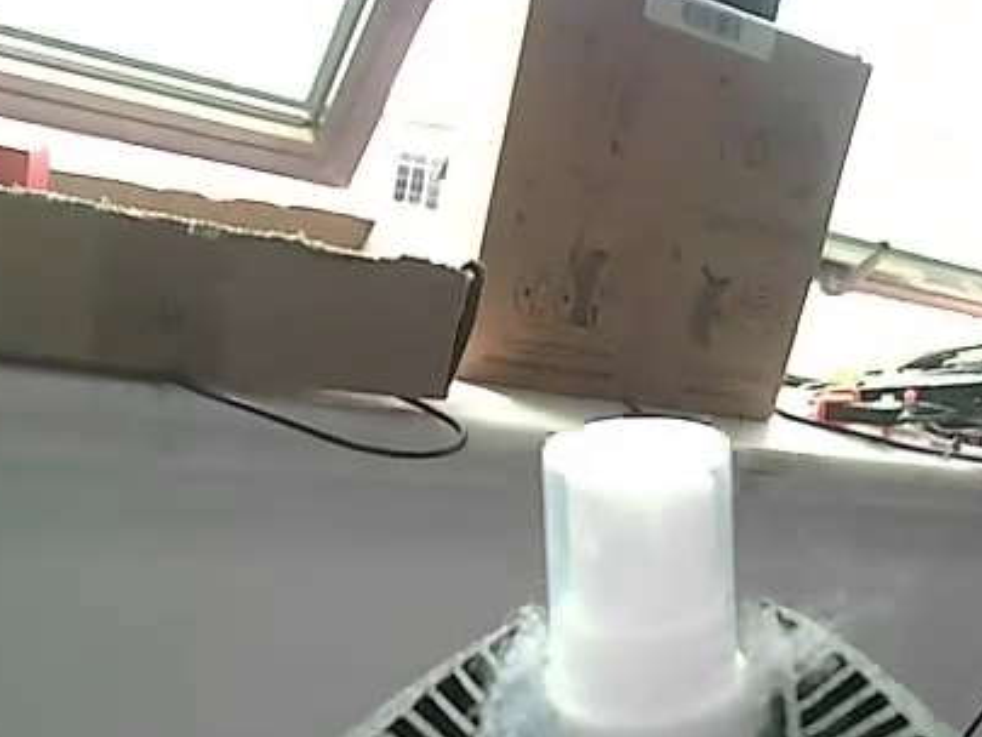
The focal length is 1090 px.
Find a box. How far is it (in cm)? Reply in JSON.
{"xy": [648, 187], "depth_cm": 57.9}
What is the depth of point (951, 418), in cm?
76.6
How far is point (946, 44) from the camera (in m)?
1.250
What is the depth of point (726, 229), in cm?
60.6
